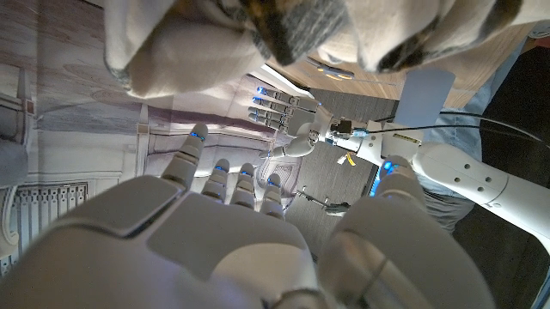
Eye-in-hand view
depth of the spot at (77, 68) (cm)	39.0
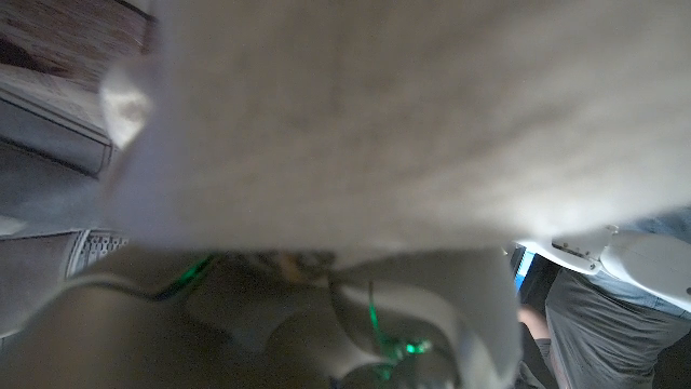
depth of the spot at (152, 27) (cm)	40.9
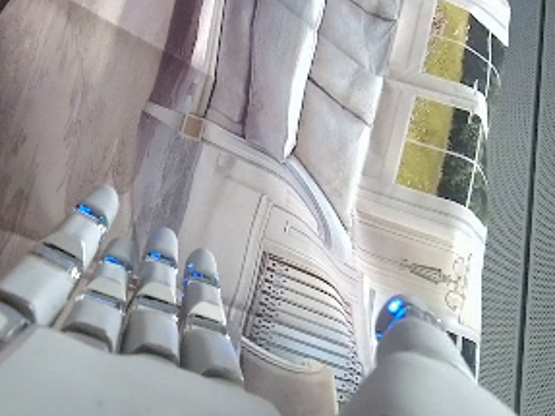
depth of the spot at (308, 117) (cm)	68.5
